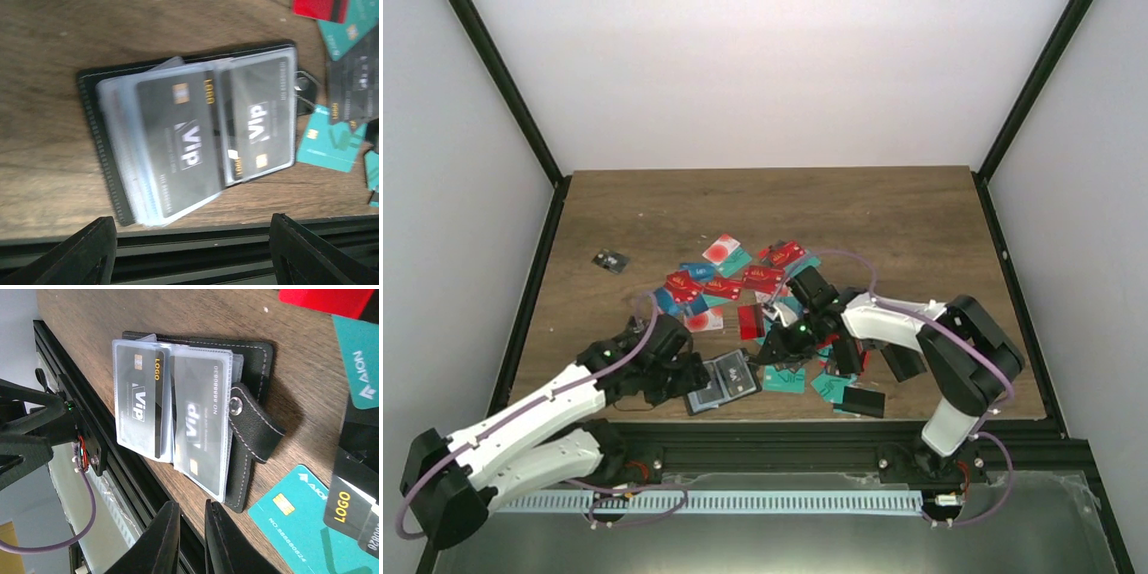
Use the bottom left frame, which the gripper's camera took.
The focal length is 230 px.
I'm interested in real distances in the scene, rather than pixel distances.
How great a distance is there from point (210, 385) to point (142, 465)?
0.18m

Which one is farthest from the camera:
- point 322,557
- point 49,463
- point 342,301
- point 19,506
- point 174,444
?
point 19,506

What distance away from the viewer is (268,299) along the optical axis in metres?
0.11

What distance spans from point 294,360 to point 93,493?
386 millimetres

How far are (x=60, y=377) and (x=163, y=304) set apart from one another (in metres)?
0.31

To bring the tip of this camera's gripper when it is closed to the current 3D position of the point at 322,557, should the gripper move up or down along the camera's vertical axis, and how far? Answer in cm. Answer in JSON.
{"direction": "down", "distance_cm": 3.0}

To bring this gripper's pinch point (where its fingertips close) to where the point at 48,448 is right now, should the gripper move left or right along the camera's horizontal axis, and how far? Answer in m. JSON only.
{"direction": "left", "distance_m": 0.092}

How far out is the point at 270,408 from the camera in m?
0.12

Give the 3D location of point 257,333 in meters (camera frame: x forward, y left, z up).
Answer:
(0.118, -0.036, 0.050)

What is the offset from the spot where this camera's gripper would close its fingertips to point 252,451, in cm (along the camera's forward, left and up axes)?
(2.3, -3.1, 2.4)

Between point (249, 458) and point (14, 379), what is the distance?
0.66 meters

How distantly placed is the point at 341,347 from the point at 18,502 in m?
3.97

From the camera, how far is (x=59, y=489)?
0.74 meters

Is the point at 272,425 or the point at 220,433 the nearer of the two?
the point at 272,425

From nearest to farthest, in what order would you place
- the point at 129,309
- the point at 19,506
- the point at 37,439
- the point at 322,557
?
1. the point at 322,557
2. the point at 37,439
3. the point at 129,309
4. the point at 19,506

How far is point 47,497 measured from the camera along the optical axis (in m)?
3.24

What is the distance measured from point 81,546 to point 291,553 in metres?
0.70

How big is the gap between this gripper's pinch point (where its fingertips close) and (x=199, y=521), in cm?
10.7

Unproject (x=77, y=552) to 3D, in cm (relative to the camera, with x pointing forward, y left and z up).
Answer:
(69.4, 33.7, -36.6)

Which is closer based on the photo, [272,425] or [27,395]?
[272,425]

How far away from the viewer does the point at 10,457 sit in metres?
0.14

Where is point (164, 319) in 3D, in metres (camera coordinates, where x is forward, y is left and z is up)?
(0.172, 0.018, 0.083)

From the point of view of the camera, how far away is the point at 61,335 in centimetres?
37.3

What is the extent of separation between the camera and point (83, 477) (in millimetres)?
425

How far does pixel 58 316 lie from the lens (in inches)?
14.34

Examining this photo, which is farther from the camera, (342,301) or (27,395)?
(27,395)

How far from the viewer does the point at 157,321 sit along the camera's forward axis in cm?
17.8
